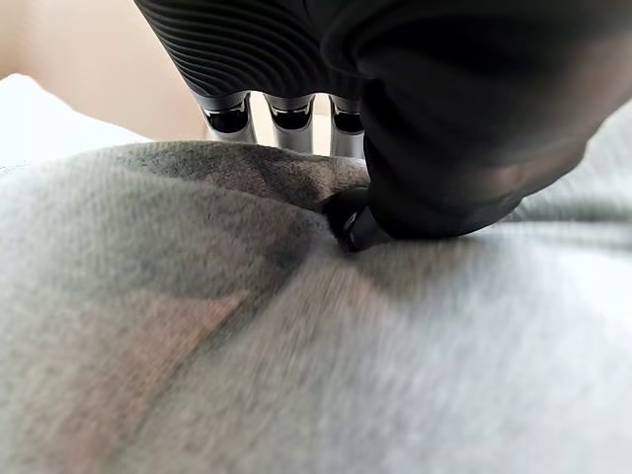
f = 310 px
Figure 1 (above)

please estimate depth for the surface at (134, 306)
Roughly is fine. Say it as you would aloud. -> ten centimetres
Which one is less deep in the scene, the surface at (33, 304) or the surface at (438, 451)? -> the surface at (438, 451)
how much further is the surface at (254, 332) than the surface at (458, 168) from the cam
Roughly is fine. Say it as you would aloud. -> three centimetres
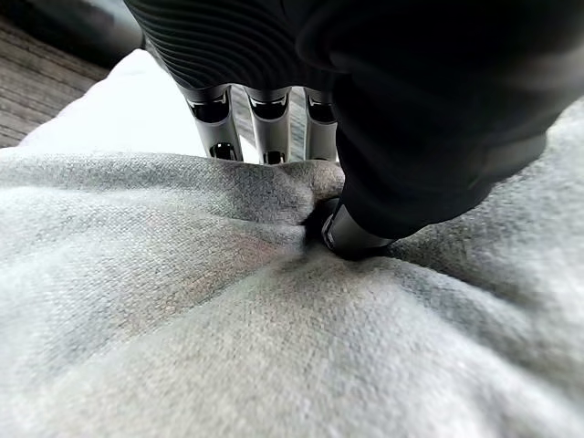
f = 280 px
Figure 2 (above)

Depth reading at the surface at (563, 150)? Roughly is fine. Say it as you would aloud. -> seven centimetres
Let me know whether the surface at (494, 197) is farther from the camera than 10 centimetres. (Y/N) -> N
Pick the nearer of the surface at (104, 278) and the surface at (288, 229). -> the surface at (104, 278)
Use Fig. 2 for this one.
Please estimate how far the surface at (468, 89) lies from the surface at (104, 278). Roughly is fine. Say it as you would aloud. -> nine centimetres
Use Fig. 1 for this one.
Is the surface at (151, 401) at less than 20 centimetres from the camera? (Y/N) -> Y
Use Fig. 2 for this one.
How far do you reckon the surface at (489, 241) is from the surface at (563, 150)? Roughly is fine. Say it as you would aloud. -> three centimetres
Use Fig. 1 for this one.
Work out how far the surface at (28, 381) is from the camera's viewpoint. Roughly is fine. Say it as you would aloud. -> seven centimetres
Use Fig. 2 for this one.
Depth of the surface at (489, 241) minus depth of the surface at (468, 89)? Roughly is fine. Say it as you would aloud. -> three centimetres
